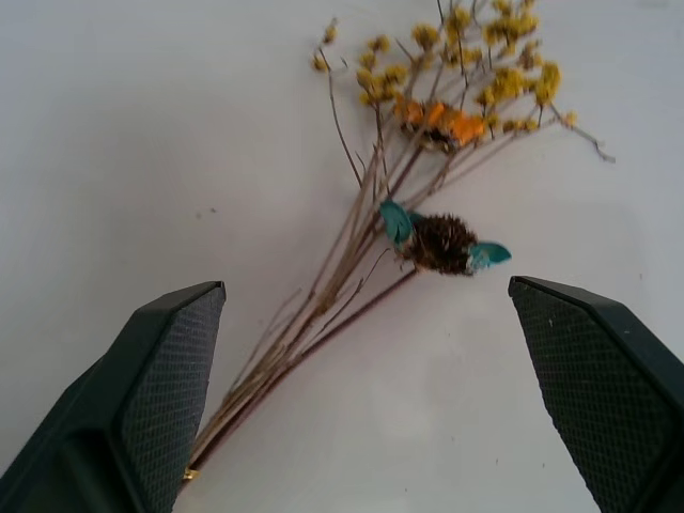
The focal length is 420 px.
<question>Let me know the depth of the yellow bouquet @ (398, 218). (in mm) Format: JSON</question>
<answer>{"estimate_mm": 163}</answer>
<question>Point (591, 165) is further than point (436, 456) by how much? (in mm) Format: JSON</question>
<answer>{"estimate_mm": 69}</answer>
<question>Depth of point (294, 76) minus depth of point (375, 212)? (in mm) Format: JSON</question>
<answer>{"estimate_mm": 28}</answer>
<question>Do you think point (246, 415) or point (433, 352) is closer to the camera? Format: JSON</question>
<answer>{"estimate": "point (246, 415)"}</answer>
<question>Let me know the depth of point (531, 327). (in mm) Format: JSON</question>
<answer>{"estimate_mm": 95}</answer>
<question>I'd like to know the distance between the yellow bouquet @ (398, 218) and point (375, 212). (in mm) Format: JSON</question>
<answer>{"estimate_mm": 18}</answer>
